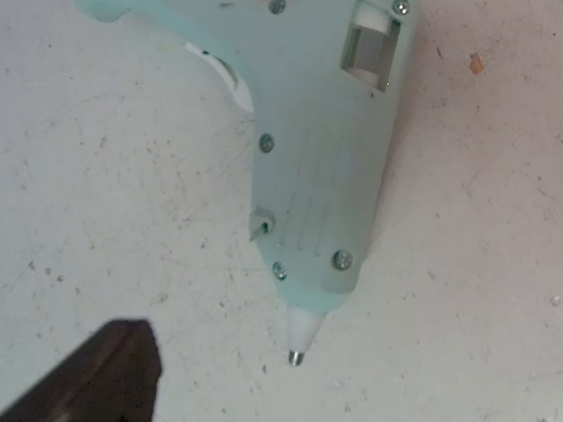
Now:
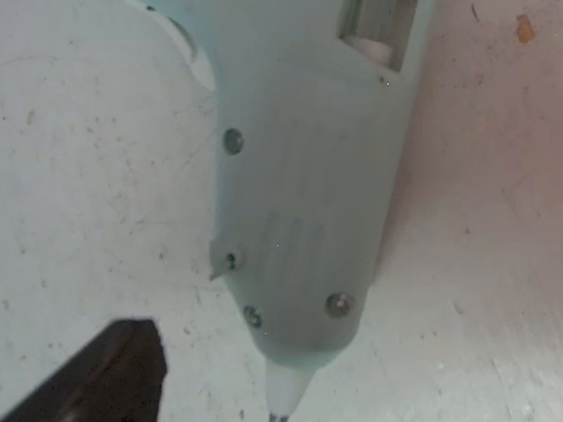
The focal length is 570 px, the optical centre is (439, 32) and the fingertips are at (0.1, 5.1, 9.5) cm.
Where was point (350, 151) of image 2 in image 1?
[350, 148]
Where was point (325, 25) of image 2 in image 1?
[331, 60]
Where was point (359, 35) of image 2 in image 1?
[356, 66]
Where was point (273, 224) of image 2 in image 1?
[294, 201]
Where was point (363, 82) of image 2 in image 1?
[359, 98]
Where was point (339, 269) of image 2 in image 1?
[342, 234]
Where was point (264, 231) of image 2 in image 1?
[288, 207]
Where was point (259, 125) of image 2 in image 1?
[284, 131]
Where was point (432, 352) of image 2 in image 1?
[412, 310]
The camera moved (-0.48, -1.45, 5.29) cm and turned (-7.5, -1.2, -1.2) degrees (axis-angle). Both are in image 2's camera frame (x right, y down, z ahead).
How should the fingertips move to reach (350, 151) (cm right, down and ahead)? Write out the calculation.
Match in image 1: (350, 148)
Lens distortion: small
With the camera's turn undone = (350, 148) rotated by (7.5, 1.2, 1.2) degrees = (362, 70)
Parallax in y = 70 - 151 = -81 px
Pixels from centre = 70 - 32 = 38 px
Depth = (focal length × move down - pixels from centre × move ahead) / parallax = (570 × (-1.45) - 38 × 5.29) / (-81) = (-826.5 - 201.02) / (-81) = -1027.52 / (-81) = 12.7 cm
Right of the camera ≈ -2.0 cm
Down from the camera ≈ 2.5 cm
From the fingertips = (right, down, depth) - fingertips = (-2.0, 2.5, 12.7) - (0.1, 5.1, 9.5) = (-2.1, -2.6, 3.2) cm
Between the fingers? no
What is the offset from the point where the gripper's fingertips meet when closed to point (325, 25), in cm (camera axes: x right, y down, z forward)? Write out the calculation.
Match in image 1: (331, 60)
Lens distortion: small
With the camera's turn undone = (331, 60) rotated by (7.5, 1.2, 1.2) degrees = (343, -17)
Parallax in y = -17 - 25 = -42 px
Pixels from centre = -17 - 32 = -49 px
Depth = (focal length × move down - pixels from centre × move ahead) / parallax = (570 × (-1.45) - (-49) × 5.29) / (-42) = (-826.5 - (-259.21)) / (-42) = -567.29 / (-42) = 13.5 cm
Right of the camera = (x - centre x) × depth / focal length = (325 - 439) × 13.5 / 570 = -2.7 cm
Down from the camera = (y - centre y) × depth / focal length = (25 - 32) × 13.5 / 570 = -0.2 cm
From the fingertips = (right, down, depth) - fingertips = (-2.7, -0.2, 13.5) - (0.1, 5.1, 9.5) = (-2.8, -5.3, 4.0) cm
Between the fingers? no
